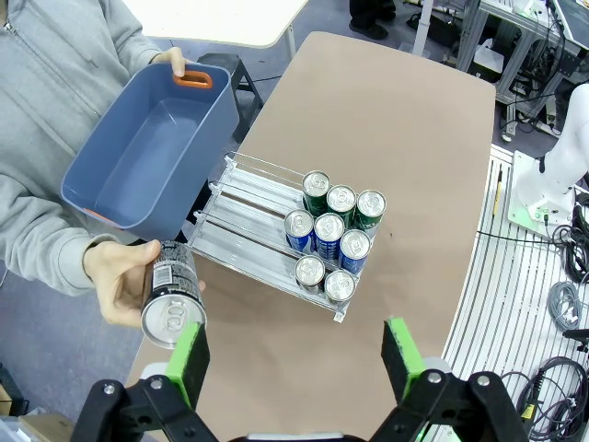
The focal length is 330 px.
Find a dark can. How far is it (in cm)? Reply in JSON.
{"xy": [316, 181], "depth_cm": 58.9}
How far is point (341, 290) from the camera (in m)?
0.534
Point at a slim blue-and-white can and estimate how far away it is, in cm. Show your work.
Pixel: (299, 220)
Endpoints: (286, 232), (313, 231)
Size in pixels = √((313 - 286)² + (232 - 231)²) = 27 px
Physical size ≈ 4.7 cm
Distance from the camera = focal length × physical size / size in pixels = 330 × 4.7 / 27 = 57.4 cm
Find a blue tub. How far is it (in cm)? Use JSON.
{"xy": [138, 175], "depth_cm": 54.5}
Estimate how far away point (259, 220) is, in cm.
71.8
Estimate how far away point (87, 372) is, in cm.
145.6
